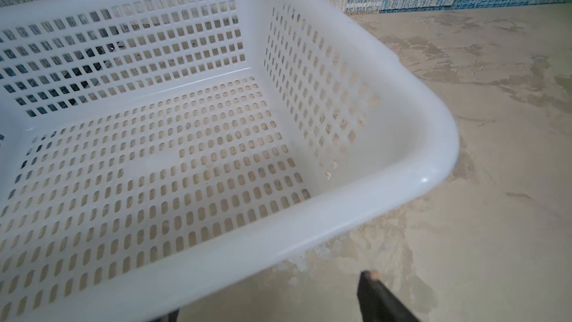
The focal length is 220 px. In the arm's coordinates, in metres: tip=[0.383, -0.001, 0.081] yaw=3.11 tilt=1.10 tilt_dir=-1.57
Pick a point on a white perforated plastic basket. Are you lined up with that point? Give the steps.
White perforated plastic basket: at (177, 104)
Where the gripper would land if lowered vertically: (268, 262)
Error right in the picture ≈ -0.110 m
Error up in the picture ≈ 0.166 m
Picture right, in the arm's axes = (cos(yaw), sin(yaw)) = (cos(3.11), sin(3.11)) = (-1.000, 0.032)
Picture up, in the arm's axes = (-sin(yaw), cos(yaw)) = (-0.032, -1.000)
Move = error right * picture right + error up * picture up = -0.110 * (-1.000, 0.032) + 0.166 * (-0.032, -1.000) = (0.105, -0.170) m
New position = tip + move = (0.383, -0.001) + (0.105, -0.170) = (0.488, -0.171) m
Length of the move = sqrt(0.105^2 + (-0.170)^2) = 0.200 m
Lined up (within 0.02 m)? 0.200 >= 0.02, so no
